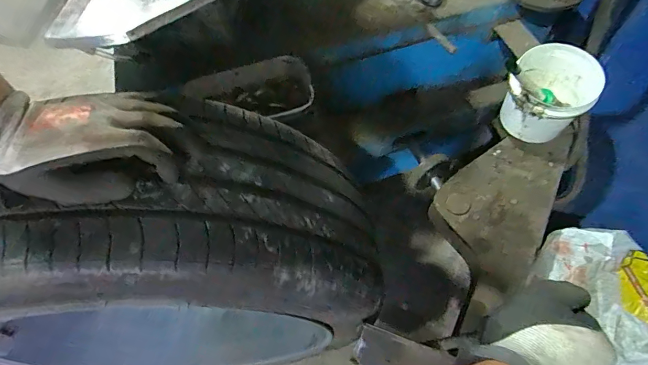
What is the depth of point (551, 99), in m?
0.570
